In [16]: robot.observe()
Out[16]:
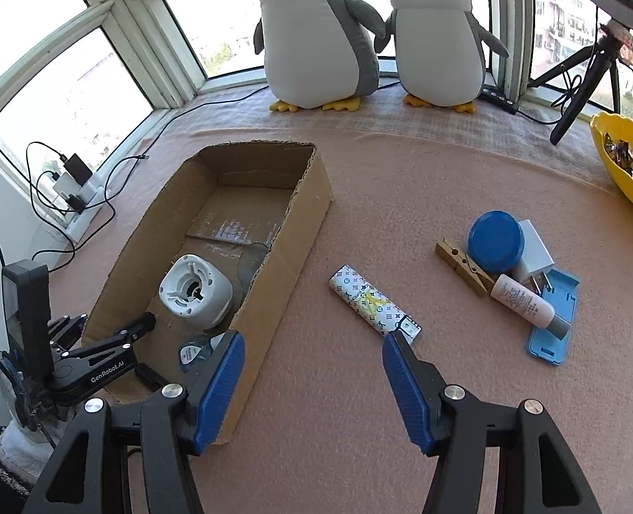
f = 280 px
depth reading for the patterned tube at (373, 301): 21 cm.
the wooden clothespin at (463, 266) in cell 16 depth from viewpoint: 20 cm.
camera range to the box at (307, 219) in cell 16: 23 cm.
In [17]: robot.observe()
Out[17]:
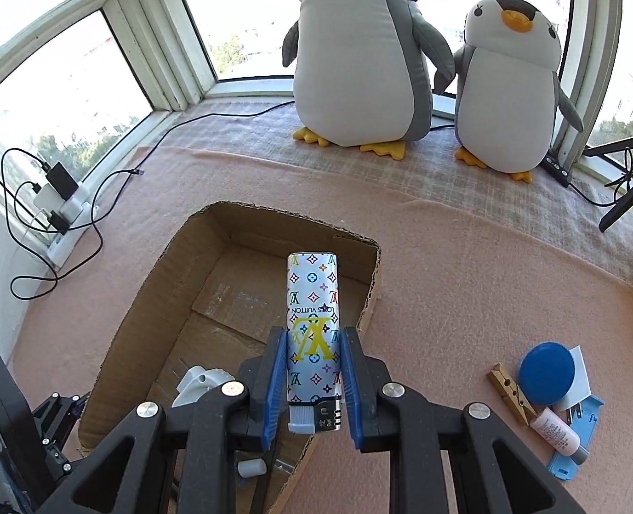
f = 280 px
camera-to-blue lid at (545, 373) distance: 15 cm.
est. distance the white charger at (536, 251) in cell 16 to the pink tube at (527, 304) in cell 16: 5 cm.
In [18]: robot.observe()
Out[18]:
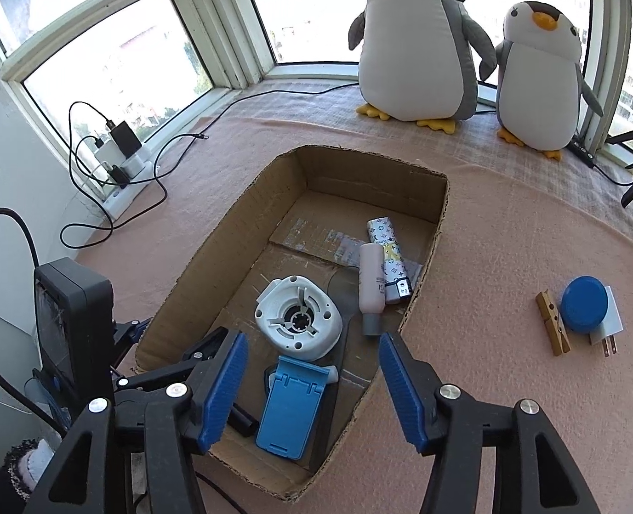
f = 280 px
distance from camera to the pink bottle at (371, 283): 21 cm.
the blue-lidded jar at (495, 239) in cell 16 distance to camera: 19 cm.
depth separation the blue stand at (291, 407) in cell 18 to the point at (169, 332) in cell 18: 4 cm.
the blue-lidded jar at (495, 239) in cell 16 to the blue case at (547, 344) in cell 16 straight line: 9 cm.
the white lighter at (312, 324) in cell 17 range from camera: 11 cm.
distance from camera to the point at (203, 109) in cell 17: 50 cm.
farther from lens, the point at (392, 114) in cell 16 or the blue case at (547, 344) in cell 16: The point at (392, 114) in cell 16.
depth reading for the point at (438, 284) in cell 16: 21 cm.
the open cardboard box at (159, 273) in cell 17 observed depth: 21 cm.
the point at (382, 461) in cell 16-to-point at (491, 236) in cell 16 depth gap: 4 cm.
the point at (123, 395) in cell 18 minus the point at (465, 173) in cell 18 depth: -15 cm.
